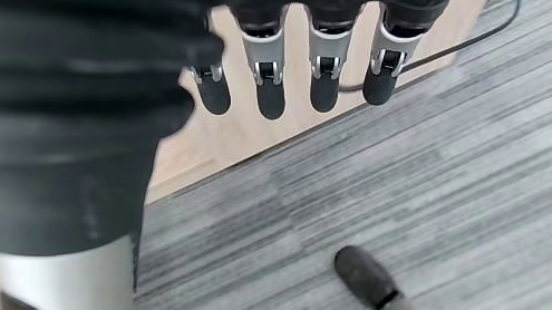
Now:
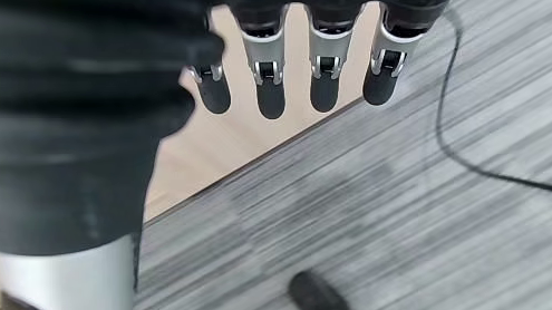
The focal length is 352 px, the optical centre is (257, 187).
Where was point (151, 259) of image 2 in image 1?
[186, 226]
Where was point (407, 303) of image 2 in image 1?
[451, 289]
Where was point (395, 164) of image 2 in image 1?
[443, 151]
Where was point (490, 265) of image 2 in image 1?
[534, 256]
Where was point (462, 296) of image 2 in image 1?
[506, 284]
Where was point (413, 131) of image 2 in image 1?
[464, 119]
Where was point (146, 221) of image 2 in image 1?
[184, 189]
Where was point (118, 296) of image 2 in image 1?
on the gripper
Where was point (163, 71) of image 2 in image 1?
on the gripper
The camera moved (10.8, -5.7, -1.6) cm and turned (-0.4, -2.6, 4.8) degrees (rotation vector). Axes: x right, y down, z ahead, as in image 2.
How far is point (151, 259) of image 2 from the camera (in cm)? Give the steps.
Match in image 1: (186, 226)
Lens distortion: small
Without the rotation = (186, 226) rotated by (0.4, 2.6, -4.8) degrees = (206, 228)
Disparity in x = 206 - 151 = 55 px
Pixels from centre = 206 - 257 = -51 px
Depth = (focal length * move right - pixels from centre * move ahead) / disparity = (352 * 10.8 - (-51) * (-1.6)) / 55 = (3801.6 - 81.6) / 55 = 3720 / 55 = 67.6 cm
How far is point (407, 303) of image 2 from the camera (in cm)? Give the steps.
Match in image 1: (451, 289)
Lens distortion: small
Without the rotation = (451, 289) rotated by (0.4, 2.6, -4.8) degrees = (480, 271)
Disparity in x = 480 - 407 = 73 px
Pixels from centre = 480 - 257 = 223 px
Depth = (focal length * move right - pixels from centre * move ahead) / disparity = (352 * 10.8 - 223 * (-1.6)) / 73 = (3801.6 - (-356.8)) / 73 = 4158.4 / 73 = 57.0 cm
